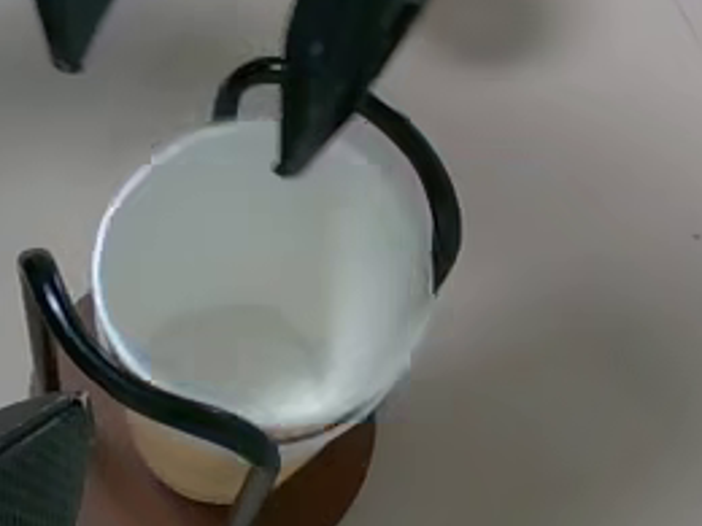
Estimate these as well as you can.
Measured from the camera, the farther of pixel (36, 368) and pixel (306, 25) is pixel (36, 368).
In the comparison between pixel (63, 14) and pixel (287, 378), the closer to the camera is pixel (63, 14).
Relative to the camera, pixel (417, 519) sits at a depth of 32 cm.
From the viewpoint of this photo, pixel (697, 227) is 40 cm away.
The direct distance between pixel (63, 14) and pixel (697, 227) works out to 27 cm.
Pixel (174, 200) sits 25 cm from the camera.
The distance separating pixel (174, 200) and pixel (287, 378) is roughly 7 cm.
